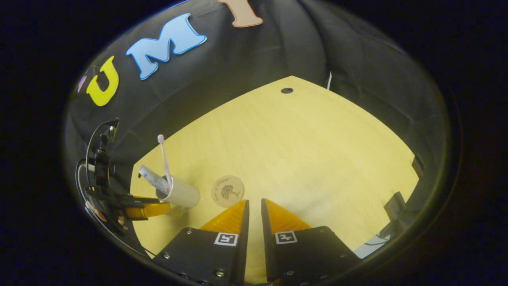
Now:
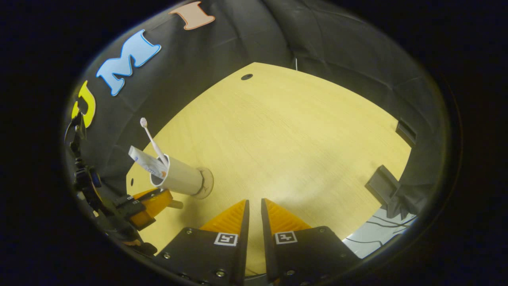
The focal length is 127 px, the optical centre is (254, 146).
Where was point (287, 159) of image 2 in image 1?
[328, 179]
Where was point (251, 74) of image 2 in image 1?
[292, 89]
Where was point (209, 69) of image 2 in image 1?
[249, 74]
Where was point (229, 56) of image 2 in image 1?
[271, 64]
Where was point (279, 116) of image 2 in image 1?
[322, 137]
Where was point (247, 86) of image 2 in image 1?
[286, 100]
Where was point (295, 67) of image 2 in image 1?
[327, 86]
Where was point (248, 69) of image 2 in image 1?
[288, 83]
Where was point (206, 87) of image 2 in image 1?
[243, 91]
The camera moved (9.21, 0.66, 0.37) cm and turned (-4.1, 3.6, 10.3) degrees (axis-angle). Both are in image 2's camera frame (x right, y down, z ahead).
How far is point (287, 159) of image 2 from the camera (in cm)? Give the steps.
Match in image 1: (328, 179)
Lens distortion: too large to triangulate
Depth by eye ≈ 25.0 cm
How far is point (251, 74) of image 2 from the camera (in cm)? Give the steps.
Match in image 1: (292, 89)
Lens distortion: too large to triangulate
Depth by eye ≈ 49.0 cm
